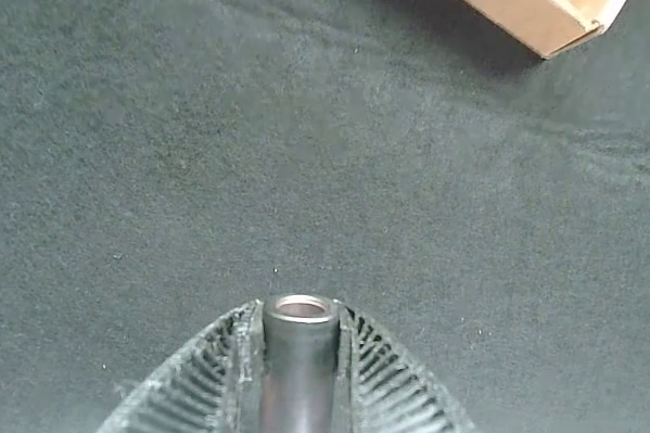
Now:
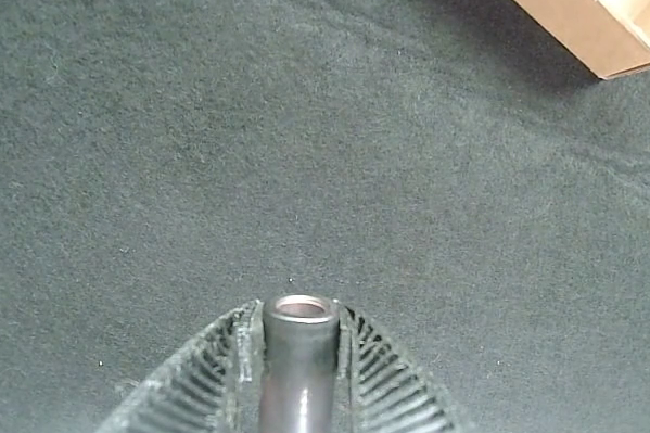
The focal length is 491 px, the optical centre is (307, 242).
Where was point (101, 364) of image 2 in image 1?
[104, 367]
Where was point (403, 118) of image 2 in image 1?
[365, 111]
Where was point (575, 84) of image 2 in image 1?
[521, 64]
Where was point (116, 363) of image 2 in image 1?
[119, 364]
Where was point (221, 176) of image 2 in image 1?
[202, 179]
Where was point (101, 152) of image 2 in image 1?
[89, 167]
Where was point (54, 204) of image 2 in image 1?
[49, 219]
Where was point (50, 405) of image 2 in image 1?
[59, 409]
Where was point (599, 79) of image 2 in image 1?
[542, 59]
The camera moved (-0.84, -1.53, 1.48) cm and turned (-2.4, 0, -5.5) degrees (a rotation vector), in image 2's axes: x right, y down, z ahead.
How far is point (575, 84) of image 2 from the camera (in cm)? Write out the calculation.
In image 1: (521, 64)
Lens distortion: small
Without the rotation = (521, 64) rotated by (2.4, 0, 5.5) degrees = (542, 62)
Disparity in x = 542 - 575 = -33 px
Pixels from centre = 542 - 307 = 235 px
Depth = (focal length * move right - pixels from centre * move ahead) / disparity = (491 * (-0.84) - 235 * 1.48) / (-33) = (-412.44 - 347.8) / (-33) = -760.24 / (-33) = 23.0 cm
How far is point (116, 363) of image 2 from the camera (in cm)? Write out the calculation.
In image 1: (119, 364)
Lens distortion: small
Without the rotation = (119, 364) rotated by (2.4, 0, 5.5) degrees = (111, 324)
Disparity in y = 324 - 363 = -39 px
Pixels from centre = 324 - 242 = 82 px
Depth = (focal length * move down - pixels from centre * move ahead) / disparity = (491 * (-1.53) - 82 * 1.48) / (-39) = (-751.23 - 121.36) / (-39) = -872.59 / (-39) = 22.4 cm
